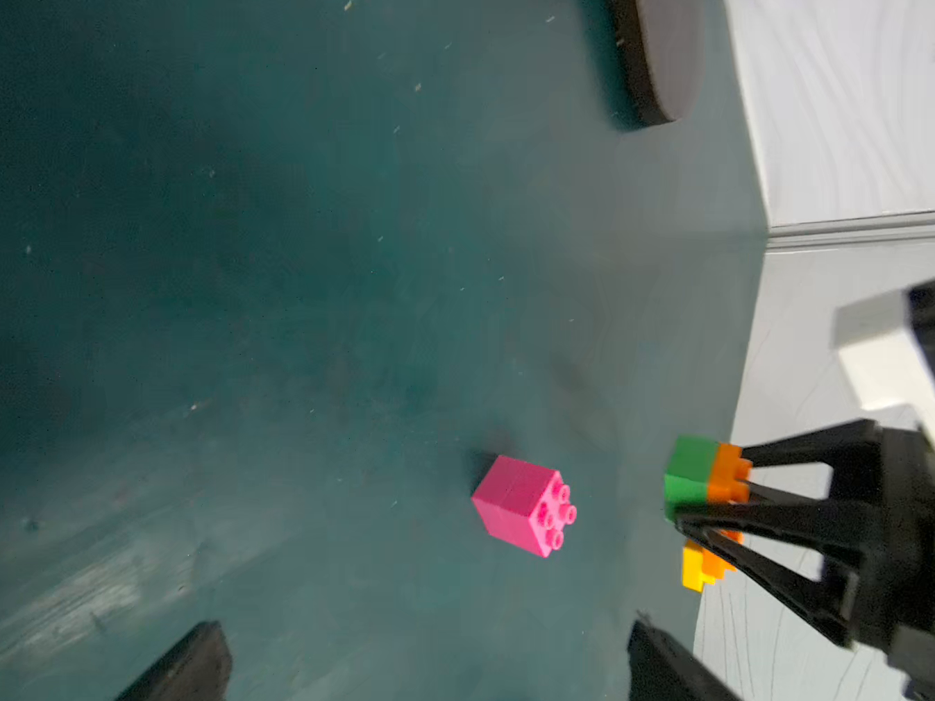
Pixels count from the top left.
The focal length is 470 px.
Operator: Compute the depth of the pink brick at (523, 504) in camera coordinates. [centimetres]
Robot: The depth is 23.0 cm.
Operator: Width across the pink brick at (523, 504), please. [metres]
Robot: Around 0.050 m, I'd say.
